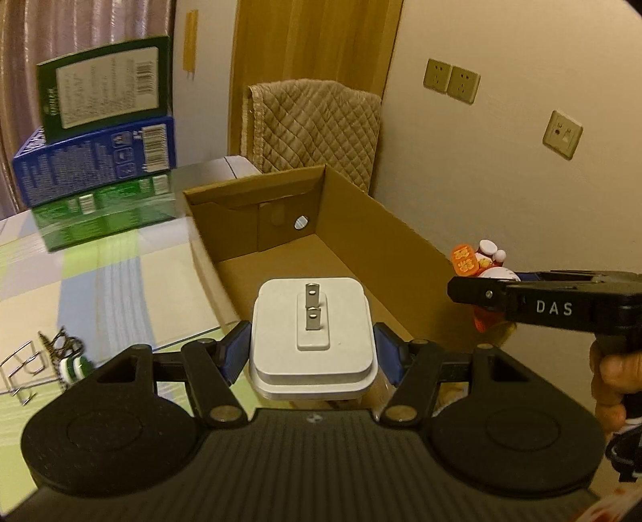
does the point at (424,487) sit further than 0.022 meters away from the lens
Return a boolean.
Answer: true
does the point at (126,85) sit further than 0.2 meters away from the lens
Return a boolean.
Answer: true
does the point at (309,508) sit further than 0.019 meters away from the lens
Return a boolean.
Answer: true
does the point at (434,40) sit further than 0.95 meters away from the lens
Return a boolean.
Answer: false
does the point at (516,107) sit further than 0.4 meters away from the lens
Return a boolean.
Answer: true
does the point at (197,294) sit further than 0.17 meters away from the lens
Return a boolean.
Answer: true
